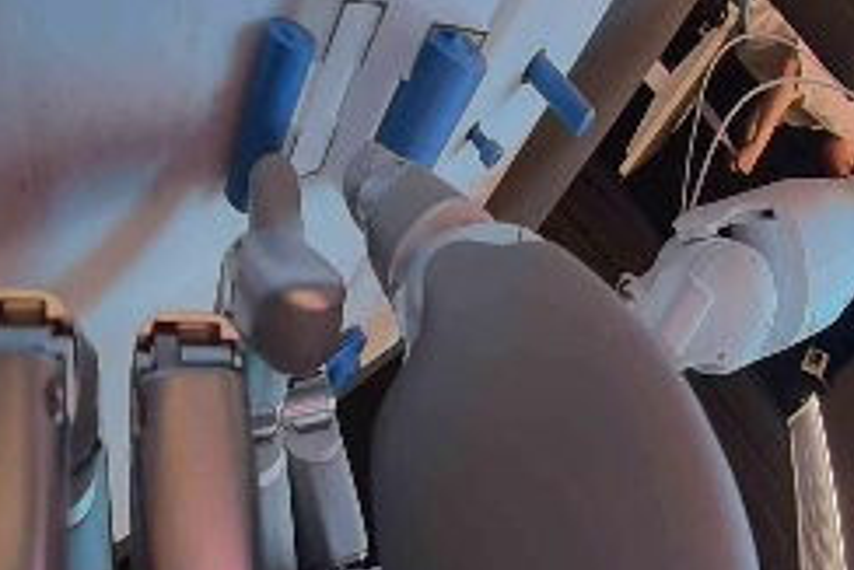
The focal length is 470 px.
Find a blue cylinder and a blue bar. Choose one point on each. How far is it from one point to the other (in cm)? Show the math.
Blue cylinder: pixel (449, 68), depth ≈ 14.1 cm
Blue bar: pixel (575, 113), depth ≈ 22.8 cm
Difference in the image plane ≈ 8.7 cm
Depth difference = 22.8 - 14.1 = 8.7 cm
Distance = sqrt(difference in the image plane^2 + depth difference^2) = sqrt(8.7^2 + 8.7^2) = 12.3 cm
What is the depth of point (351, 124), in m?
0.15
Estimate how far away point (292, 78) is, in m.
0.12
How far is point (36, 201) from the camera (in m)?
0.10
